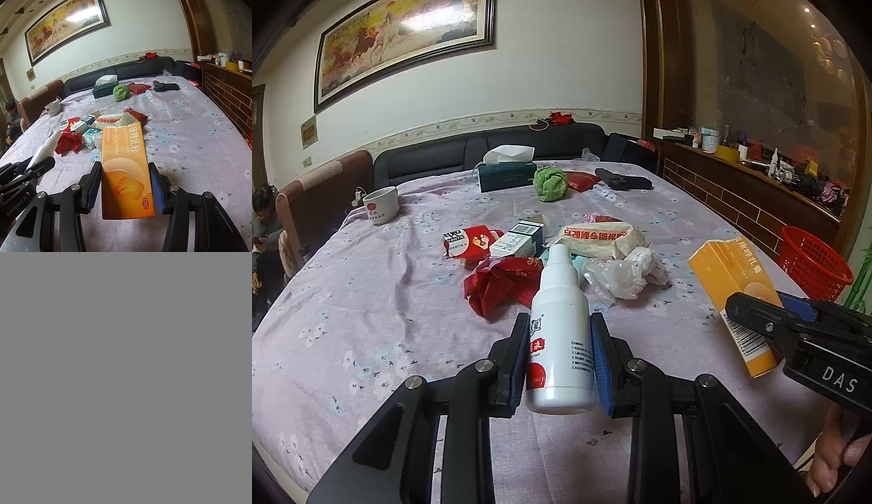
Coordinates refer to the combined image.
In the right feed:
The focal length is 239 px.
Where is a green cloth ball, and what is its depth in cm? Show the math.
Position in the image: (549, 184)
Endpoints: (532, 184), (568, 184)
Size in pixels = 568 - 532 = 36 px
Physical size ~ 7.5 cm
Depth = focal length * physical size / size in pixels = 239 * 7.5 / 36 = 49.8 cm
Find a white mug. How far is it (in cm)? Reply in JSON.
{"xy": [382, 206], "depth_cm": 39.0}
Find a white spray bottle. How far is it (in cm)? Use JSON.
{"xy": [560, 341], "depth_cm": 9.3}
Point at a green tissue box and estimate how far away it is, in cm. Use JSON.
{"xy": [507, 175], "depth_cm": 53.3}
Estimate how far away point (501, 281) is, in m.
0.218
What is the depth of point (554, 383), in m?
0.081
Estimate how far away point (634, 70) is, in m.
1.396
